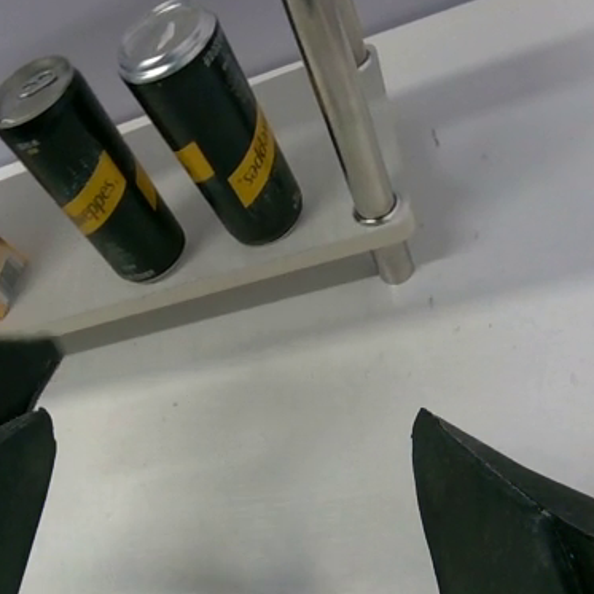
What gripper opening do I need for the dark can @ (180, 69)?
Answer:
5.3 centimetres
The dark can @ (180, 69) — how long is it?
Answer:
14.9 centimetres
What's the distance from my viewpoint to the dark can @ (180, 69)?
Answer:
30.1 centimetres
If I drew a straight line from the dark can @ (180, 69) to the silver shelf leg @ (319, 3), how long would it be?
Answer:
7.1 centimetres
